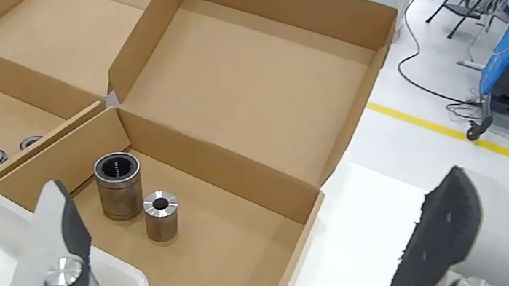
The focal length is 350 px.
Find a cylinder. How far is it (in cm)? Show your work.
Location: (116, 169)
Edges: (115, 153), (121, 220)
Apparent size = sqrt((121 - 115)^2 + (220 - 153)^2) = 67 px
Real size ≈ 8.2 cm
Distance = focal length * real size / apparent size = 350 * 8.2 / 67 = 42.8 cm
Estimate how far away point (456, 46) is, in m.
2.542
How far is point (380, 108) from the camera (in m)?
1.749
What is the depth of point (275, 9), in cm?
47.9
